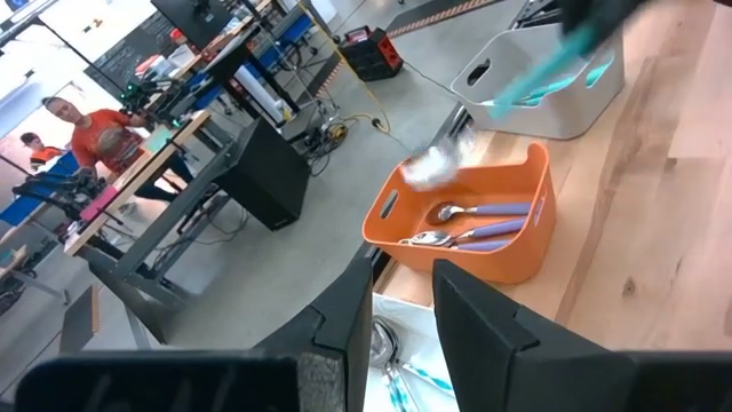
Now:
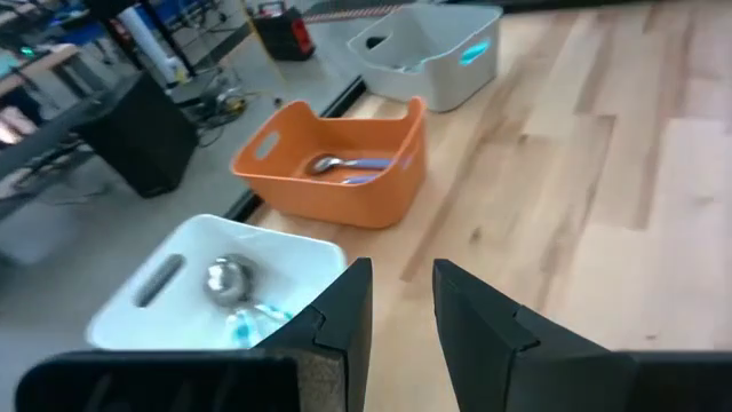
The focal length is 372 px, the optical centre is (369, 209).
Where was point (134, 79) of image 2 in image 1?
[252, 128]
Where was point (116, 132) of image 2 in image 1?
[244, 177]
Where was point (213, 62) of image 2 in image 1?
[311, 95]
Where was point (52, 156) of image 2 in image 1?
[200, 202]
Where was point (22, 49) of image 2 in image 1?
[172, 122]
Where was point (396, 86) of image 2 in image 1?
[506, 119]
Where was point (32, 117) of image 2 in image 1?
[183, 175]
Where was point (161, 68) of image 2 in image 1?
[271, 111]
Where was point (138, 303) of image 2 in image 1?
hidden
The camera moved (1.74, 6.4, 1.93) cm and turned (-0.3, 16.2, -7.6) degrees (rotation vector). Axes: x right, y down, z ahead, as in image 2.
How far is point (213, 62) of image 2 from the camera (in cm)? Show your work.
In image 1: (311, 95)
Lens distortion: small
With the camera's turn undone = (311, 95) rotated by (0.3, -16.2, 7.6) degrees = (213, 69)
Disparity in y = 69 - 62 = 7 px, too small to triangulate
Depth by eye ~ 343.1 cm
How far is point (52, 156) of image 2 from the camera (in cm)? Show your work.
In image 1: (200, 202)
Lens distortion: small
With the camera's turn undone = (200, 202) rotated by (0.3, -16.2, 7.6) degrees = (53, 164)
Disparity in y = 164 - 156 = 8 px, too small to triangulate
Depth by eye ~ 247.8 cm
